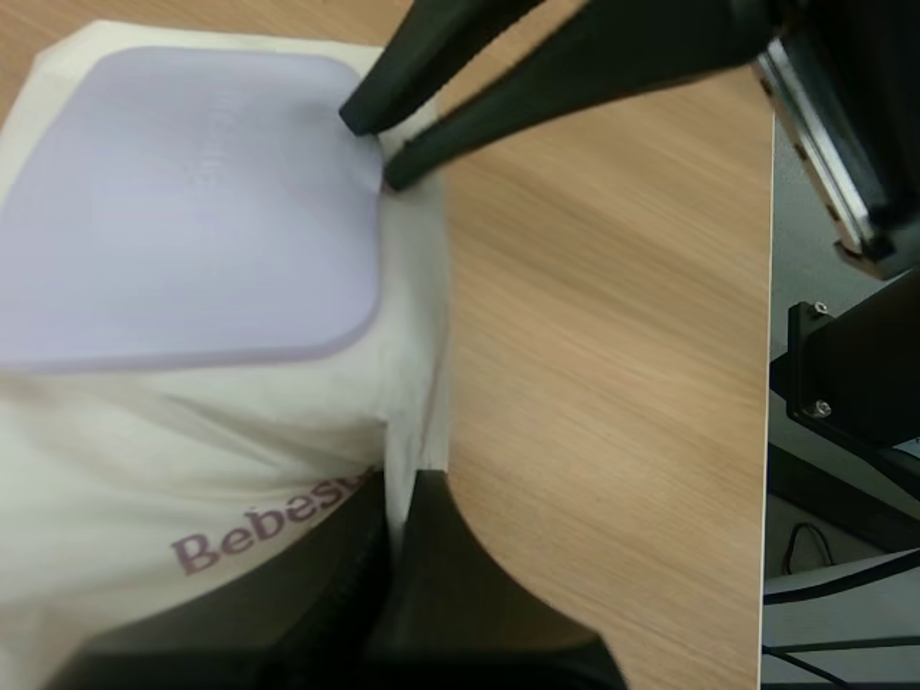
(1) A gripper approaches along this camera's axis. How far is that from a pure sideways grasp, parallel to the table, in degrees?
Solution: 54°.
